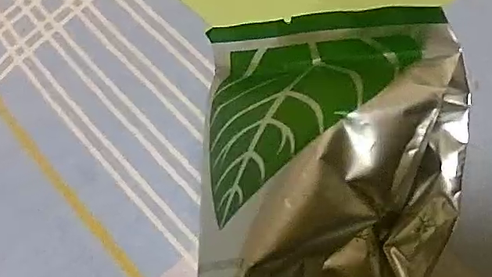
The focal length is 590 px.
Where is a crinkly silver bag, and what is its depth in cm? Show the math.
Position in the image: (336, 186)
Opposite edges: (200, 234), (445, 245)
Apparent span = sqrt((445 - 200)**2 + (245 - 234)**2) = 245 px
Physical span ~ 5.4 cm
Depth = focal length * physical span / apparent span = 590 * 5.4 / 245 = 13.0 cm
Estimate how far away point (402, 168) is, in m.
0.125
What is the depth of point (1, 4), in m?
0.203
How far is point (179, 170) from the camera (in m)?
0.185
